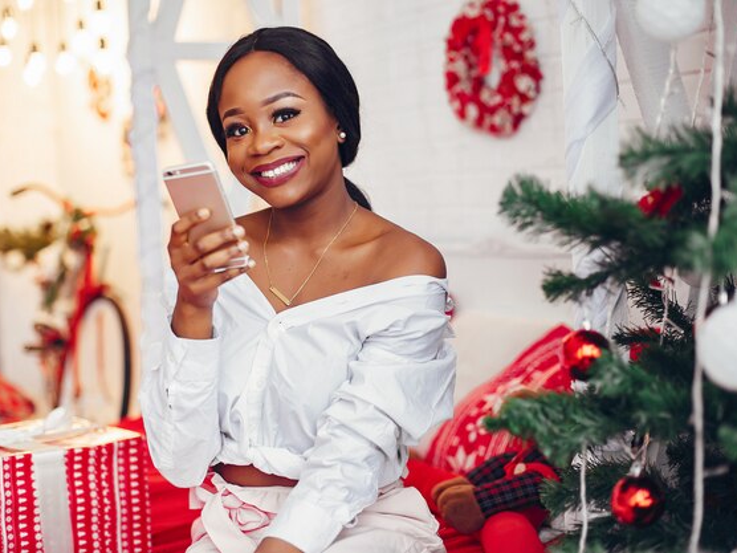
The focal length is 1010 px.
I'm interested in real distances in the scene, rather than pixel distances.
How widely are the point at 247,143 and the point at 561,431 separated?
751 millimetres

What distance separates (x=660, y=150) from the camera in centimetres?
92

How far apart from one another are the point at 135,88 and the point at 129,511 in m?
1.53

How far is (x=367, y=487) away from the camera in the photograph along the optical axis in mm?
1450

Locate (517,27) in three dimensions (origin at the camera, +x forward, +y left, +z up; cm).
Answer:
(294, -43, 73)

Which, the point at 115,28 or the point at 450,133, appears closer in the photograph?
the point at 450,133

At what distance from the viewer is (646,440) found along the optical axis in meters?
1.02

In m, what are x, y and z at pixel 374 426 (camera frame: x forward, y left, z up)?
(1.45, -0.01, -0.22)

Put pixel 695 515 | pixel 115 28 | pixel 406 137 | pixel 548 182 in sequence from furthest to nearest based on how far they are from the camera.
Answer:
pixel 115 28, pixel 406 137, pixel 548 182, pixel 695 515

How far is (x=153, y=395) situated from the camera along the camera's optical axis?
1523 mm

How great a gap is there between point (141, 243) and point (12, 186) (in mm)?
2972

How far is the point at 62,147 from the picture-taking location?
603 cm

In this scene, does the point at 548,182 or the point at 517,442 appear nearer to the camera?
the point at 517,442

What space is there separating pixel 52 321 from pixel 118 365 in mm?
813

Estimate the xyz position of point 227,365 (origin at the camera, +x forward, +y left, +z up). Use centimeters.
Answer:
(155, 22, -14)

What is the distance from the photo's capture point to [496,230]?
3.12m

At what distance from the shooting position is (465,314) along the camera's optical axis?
3.12 metres

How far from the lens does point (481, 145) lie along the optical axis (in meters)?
3.16

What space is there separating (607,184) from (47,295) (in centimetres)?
427

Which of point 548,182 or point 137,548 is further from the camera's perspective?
point 548,182

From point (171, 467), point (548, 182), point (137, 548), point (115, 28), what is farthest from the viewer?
point (115, 28)

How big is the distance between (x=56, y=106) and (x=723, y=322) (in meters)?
5.77

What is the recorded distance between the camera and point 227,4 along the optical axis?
445 cm
